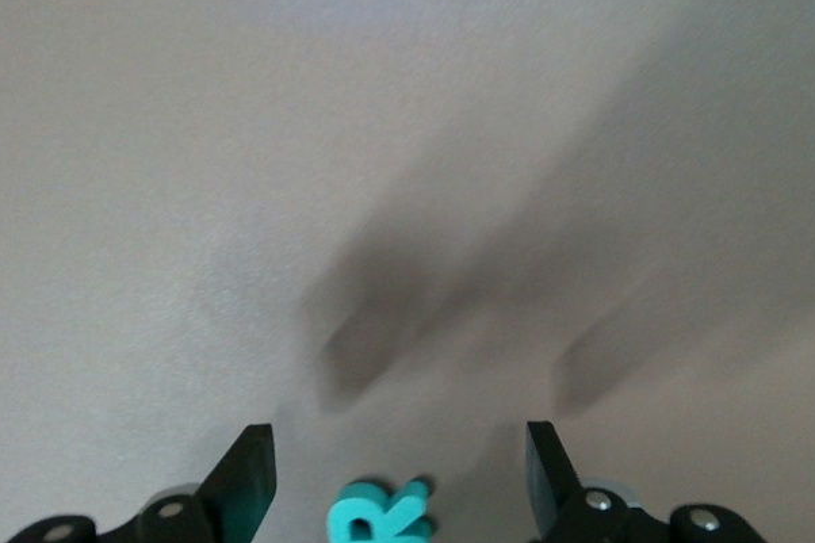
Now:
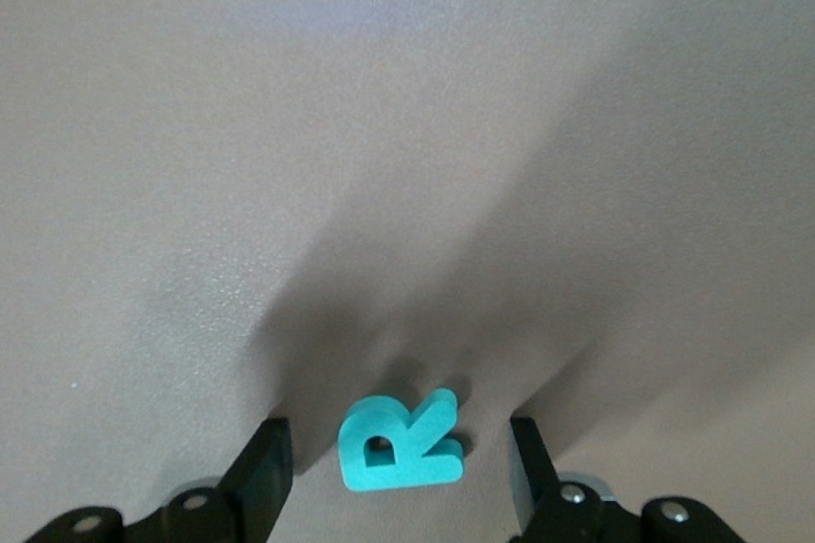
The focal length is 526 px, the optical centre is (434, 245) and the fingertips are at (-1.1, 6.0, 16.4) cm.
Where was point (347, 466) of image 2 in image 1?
[334, 539]
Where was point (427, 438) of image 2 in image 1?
[400, 521]
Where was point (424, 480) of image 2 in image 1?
out of view
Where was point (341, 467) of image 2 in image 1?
[329, 540]
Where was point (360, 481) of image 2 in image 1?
out of view
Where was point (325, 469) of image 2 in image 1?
[316, 539]
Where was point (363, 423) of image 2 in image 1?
[348, 507]
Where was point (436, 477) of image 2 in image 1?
out of view
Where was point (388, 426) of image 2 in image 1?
[369, 512]
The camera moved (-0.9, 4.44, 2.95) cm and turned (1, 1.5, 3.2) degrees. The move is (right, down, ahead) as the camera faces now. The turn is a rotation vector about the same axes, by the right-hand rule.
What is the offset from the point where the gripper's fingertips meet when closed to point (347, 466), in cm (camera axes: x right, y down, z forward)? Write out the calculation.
In image 1: (334, 539)
Lens distortion: small
Without the rotation = (334, 539) rotated by (-1, -1.5, -3.2) degrees = (336, 558)
Disparity in y = 558 - 466 = 92 px
Pixels from centre = 558 - 245 = 313 px
Depth = (focal length * move down - pixels from centre * move ahead) / disparity = (526 * 4.44 - 313 * 2.95) / 92 = (2335.44 - 923.35) / 92 = 1412.09 / 92 = 15.3 cm
Right of the camera = (x - centre x) * depth / focal length = (347 - 434) * 15.3 / 526 = -2.5 cm
Down from the camera = (y - centre y) * depth / focal length = (466 - 245) * 15.3 / 526 = 6.4 cm
From the fingertips = (right, down, depth) - fingertips = (-2.5, 6.4, 15.3) - (-1.1, 6.0, 16.4) = (-1.4, 0.4, -1.1) cm
Is that point where the fingertips would close? yes
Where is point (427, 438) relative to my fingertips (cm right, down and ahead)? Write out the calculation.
In image 1: (400, 521)
Lens distortion: small
Without the rotation = (400, 521) rotated by (-1, -1.5, -3.2) degrees = (402, 535)
Disparity in y = 535 - 438 = 97 px
Pixels from centre = 535 - 245 = 290 px
Depth = (focal length * move down - pixels from centre * move ahead) / disparity = (526 * 4.44 - 290 * 2.95) / 97 = (2335.44 - 855.5) / 97 = 1479.94 / 97 = 15.3 cm
Right of the camera = (x - centre x) * depth / focal length = (427 - 434) * 15.3 / 526 = -0.2 cm
Down from the camera = (y - centre y) * depth / focal length = (438 - 245) * 15.3 / 526 = 5.6 cm
From the fingertips = (right, down, depth) - fingertips = (-0.2, 5.6, 15.3) - (-1.1, 6.0, 16.4) = (0.9, -0.4, -1.1) cm
Is that point where the fingertips would close? yes
